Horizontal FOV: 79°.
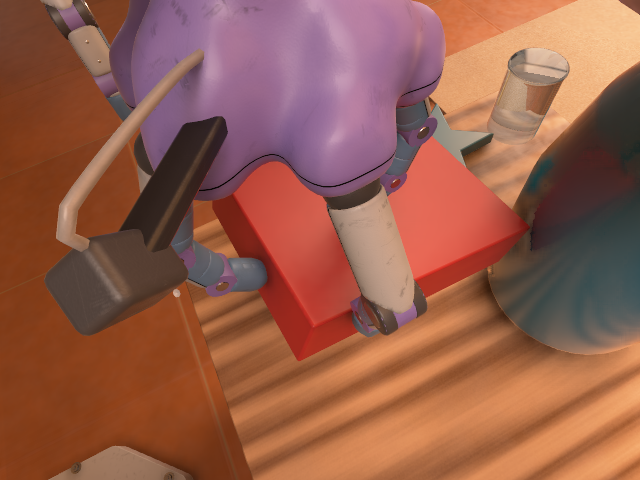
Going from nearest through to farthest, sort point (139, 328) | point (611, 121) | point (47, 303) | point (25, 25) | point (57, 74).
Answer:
point (611, 121)
point (139, 328)
point (47, 303)
point (57, 74)
point (25, 25)

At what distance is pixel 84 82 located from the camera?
1.82m

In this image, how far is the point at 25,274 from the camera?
1315 mm

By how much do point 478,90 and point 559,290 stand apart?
1.41 m

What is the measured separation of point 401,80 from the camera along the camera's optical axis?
0.13 metres

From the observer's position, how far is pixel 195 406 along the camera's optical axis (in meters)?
1.05

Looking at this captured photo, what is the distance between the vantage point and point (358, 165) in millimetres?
124

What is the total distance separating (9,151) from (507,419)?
2.03 m

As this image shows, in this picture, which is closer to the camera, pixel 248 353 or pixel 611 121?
pixel 611 121

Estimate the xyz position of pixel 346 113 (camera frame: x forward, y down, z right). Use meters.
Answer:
(0.117, -0.038, 0.008)

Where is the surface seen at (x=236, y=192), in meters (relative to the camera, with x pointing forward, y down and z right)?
(0.274, -0.034, -0.059)

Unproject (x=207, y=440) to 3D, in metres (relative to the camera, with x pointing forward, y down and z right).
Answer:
(1.002, 0.521, -0.292)

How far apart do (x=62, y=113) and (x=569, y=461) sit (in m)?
2.09

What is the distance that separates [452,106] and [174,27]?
1549 mm

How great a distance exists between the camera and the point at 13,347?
1.19 meters

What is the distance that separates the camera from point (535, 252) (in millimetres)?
329

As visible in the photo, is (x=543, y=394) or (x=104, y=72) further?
(x=543, y=394)

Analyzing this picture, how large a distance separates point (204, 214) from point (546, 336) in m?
1.18

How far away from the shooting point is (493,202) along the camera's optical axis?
33.5cm

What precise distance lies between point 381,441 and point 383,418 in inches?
0.88

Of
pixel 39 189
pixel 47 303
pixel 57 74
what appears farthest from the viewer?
pixel 57 74

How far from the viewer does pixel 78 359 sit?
114.6cm

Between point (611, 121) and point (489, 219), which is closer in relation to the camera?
point (611, 121)
